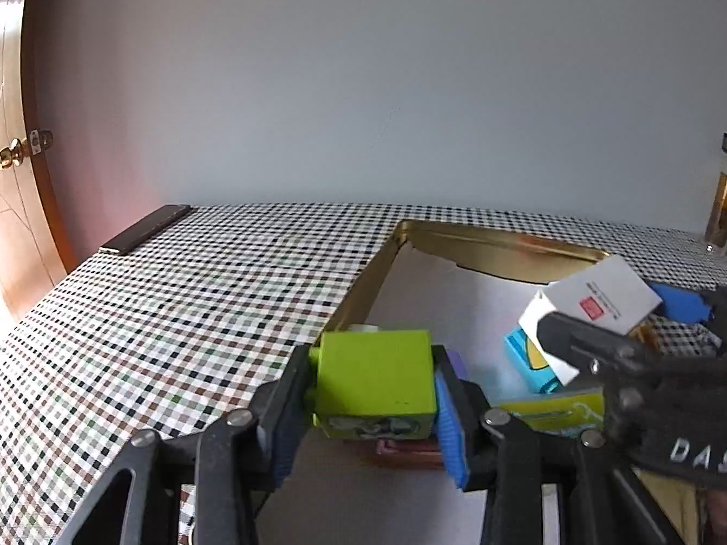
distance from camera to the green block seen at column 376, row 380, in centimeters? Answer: ~9.8 cm.
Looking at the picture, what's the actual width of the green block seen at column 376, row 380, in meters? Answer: ~0.036 m.
